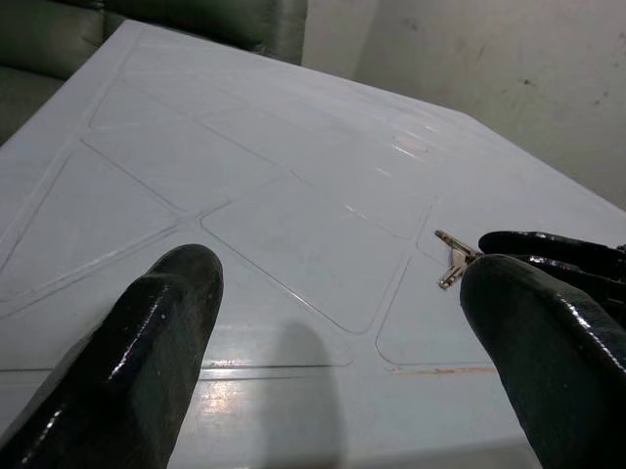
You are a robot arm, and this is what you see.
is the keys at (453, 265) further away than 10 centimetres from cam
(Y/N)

Y

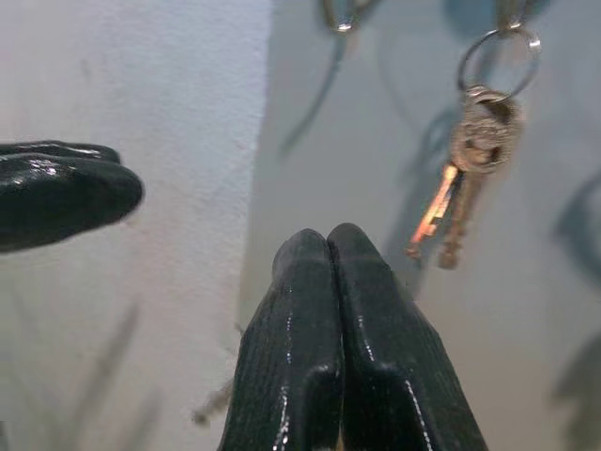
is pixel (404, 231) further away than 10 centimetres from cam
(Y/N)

Y

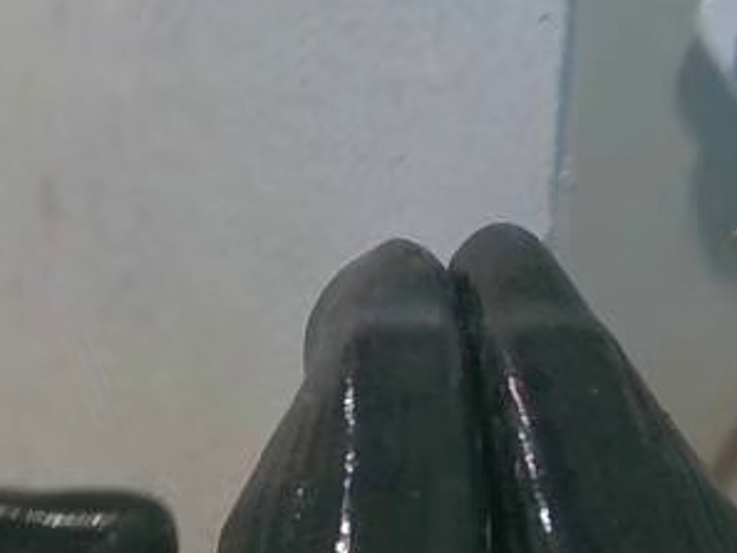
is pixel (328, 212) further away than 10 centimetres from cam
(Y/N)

Y

